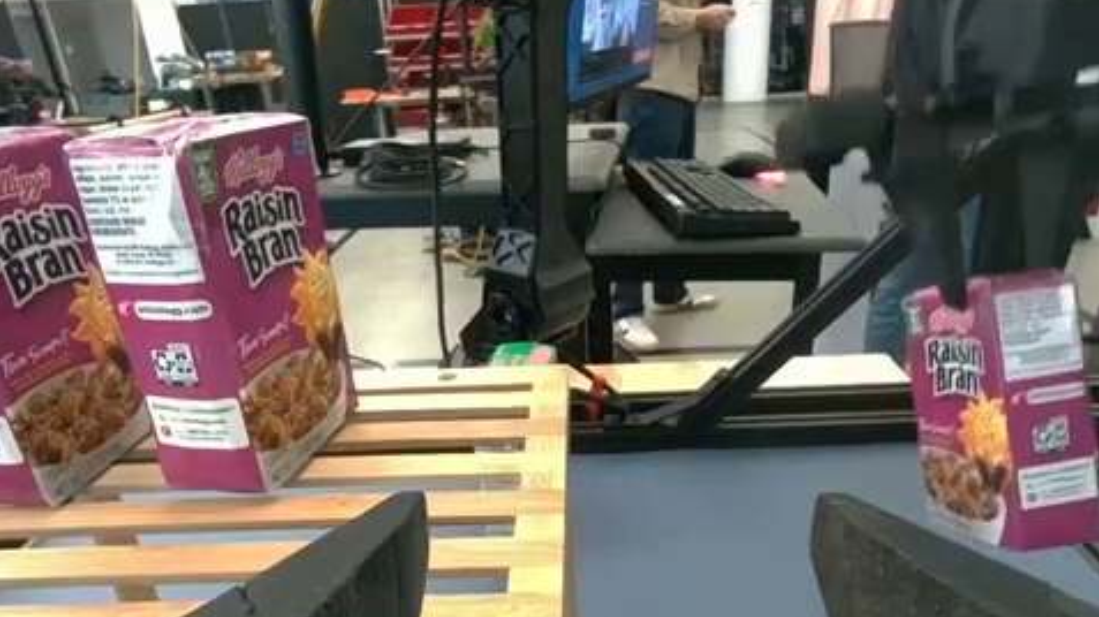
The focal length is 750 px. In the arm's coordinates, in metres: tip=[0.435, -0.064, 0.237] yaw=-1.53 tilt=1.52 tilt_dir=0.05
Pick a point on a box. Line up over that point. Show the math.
Box: pixel (1001, 433)
Where the gripper would land: below the image
Gap right in the image ~ 0.178 m
Gap up in the image ~ 0.196 m
Image right, in the arm's axes = (cos(yaw), sin(yaw)) = (cos(-1.53), sin(-1.53)) = (0.041, -0.999)
Image up, in the arm's axes = (-sin(yaw), cos(yaw)) = (0.999, 0.041)
Move = gap right * image right + gap up * image up = 0.178 * (0.041, -0.999) + 0.196 * (0.999, 0.041) = (0.203, -0.170) m
Goal = tip + move = (0.435, -0.064) + (0.203, -0.170) = (0.638, -0.234) m
Length of the move = sqrt(0.203**2 + (-0.170)**2) = 0.265 m
Lined up already (within 0.02 m)? 0.265 >= 0.02, so no
